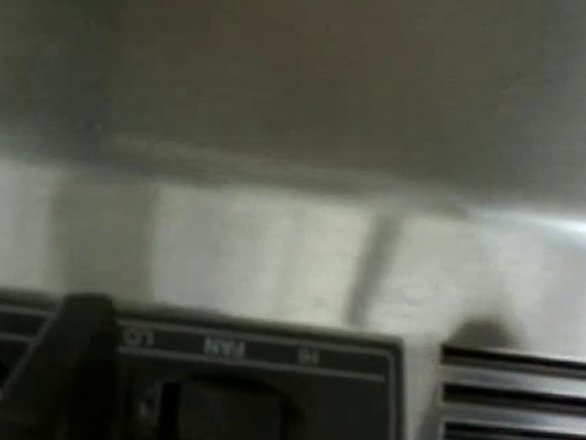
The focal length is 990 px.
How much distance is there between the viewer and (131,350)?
0.159 metres

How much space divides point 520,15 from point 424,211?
0.044m

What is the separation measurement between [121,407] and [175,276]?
2.4 centimetres

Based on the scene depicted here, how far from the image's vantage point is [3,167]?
0.160 m

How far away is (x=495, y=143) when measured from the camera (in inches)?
6.80

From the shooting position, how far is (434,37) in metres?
0.152

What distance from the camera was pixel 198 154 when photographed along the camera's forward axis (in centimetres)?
16.8

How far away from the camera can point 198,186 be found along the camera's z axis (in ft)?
0.558

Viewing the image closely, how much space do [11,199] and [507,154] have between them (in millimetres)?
85

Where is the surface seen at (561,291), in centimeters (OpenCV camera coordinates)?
(4.8, 1.3, 18.7)

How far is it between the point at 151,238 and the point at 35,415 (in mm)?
56

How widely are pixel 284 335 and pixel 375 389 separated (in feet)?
0.060

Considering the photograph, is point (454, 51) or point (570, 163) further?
point (570, 163)

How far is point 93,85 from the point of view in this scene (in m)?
0.154

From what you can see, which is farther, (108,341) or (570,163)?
(570,163)

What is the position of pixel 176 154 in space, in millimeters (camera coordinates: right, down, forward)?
(-20, -11, 168)

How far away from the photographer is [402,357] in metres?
0.174

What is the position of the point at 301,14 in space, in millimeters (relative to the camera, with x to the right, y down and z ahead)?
(1, -30, 146)

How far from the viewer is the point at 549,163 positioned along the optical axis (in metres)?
0.179

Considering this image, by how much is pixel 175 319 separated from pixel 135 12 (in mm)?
51
